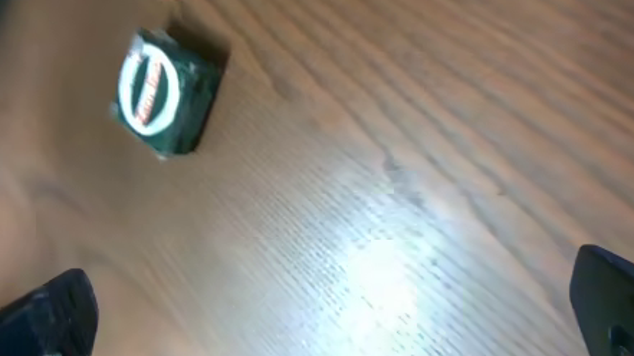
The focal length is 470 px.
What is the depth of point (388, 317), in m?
0.24
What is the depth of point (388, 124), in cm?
23.4
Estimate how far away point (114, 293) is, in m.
0.36
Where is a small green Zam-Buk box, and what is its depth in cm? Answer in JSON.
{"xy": [170, 81], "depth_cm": 28.0}
